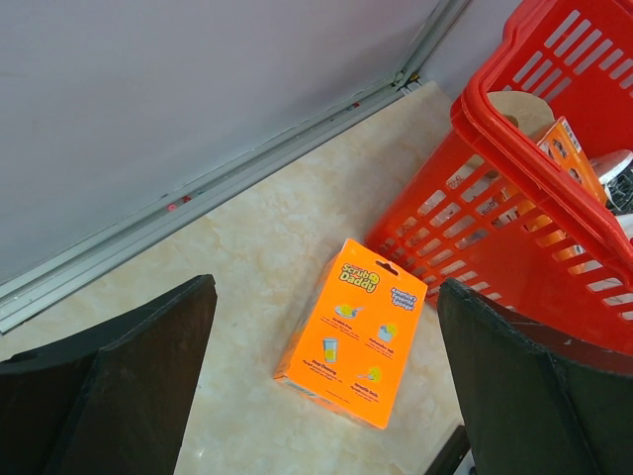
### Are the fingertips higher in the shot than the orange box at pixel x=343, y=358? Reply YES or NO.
YES

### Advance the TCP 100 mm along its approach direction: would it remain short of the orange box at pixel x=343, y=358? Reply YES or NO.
NO

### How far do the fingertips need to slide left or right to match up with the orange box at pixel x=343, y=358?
right 18 mm

